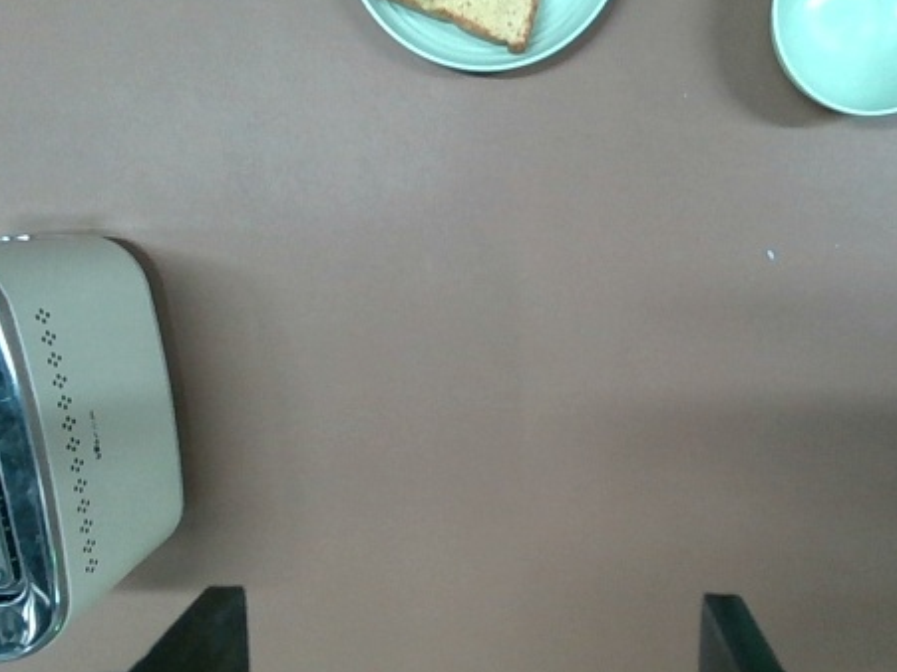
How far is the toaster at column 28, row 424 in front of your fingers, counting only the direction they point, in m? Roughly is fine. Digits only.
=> 0.27
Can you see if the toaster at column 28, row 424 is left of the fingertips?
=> yes
